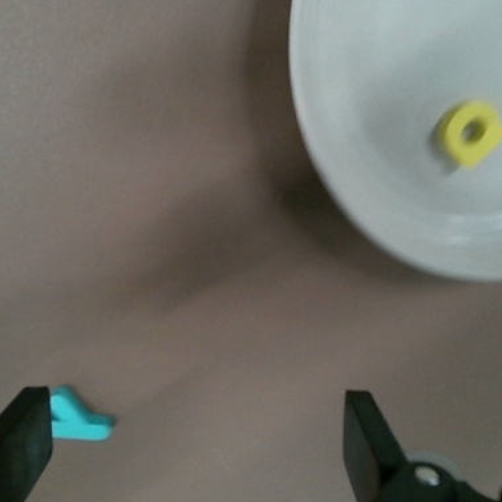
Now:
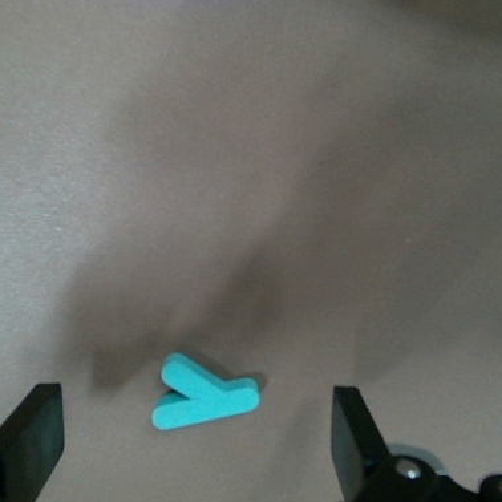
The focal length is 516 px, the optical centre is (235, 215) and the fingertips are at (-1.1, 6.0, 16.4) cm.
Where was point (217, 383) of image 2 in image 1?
[83, 416]
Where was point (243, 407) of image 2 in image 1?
[96, 436]
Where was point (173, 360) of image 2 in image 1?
[60, 393]
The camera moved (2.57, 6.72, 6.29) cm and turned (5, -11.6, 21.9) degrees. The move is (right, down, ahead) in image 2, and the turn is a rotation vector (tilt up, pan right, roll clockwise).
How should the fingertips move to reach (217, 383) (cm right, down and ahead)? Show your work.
In image 1: (83, 416)
Lens distortion: small
With the camera's turn undone = (83, 416) rotated by (-5, 11.6, -21.9) degrees = (280, 487)
Parallax in y = 487 - 383 = 104 px
Pixels from centre = 487 - 215 = 272 px
Depth = (focal length × move down - pixels from centre × move ahead) / parallax = (516 × 6.72 - 272 × 6.29) / 104 = (3467.52 - 1710.88) / 104 = 1756.64 / 104 = 16.9 cm
Right of the camera = (x - centre x) × depth / focal length = (217 - 235) × 16.9 / 516 = -0.6 cm
Down from the camera = (y - centre y) × depth / focal length = (383 - 215) × 16.9 / 516 = 5.5 cm
Offset = (right, down, depth) - fingertips = (-0.6, 5.5, 16.9) - (-1.1, 6.0, 16.4) = (0.5, -0.5, 0.5) cm
Between the fingers? maybe
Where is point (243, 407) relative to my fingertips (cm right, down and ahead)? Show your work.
In image 1: (96, 436)
Lens distortion: small
With the camera's turn undone = (96, 436) rotated by (-5, 11.6, -21.9) degrees = (300, 504)
Parallax in y = 504 - 407 = 97 px
Pixels from centre = 504 - 215 = 289 px
Depth = (focal length × move down - pixels from centre × move ahead) / parallax = (516 × 6.72 - 289 × 6.29) / 97 = (3467.52 - 1817.81) / 97 = 1649.71 / 97 = 17.0 cm
Right of the camera = (x - centre x) × depth / focal length = (243 - 235) × 17.0 / 516 = 0.3 cm
Down from the camera = (y - centre y) × depth / focal length = (407 - 215) × 17.0 / 516 = 6.3 cm
Offset = (right, down, depth) - fingertips = (0.3, 6.3, 17.0) - (-1.1, 6.0, 16.4) = (1.4, 0.3, 0.6) cm
Between the fingers? maybe
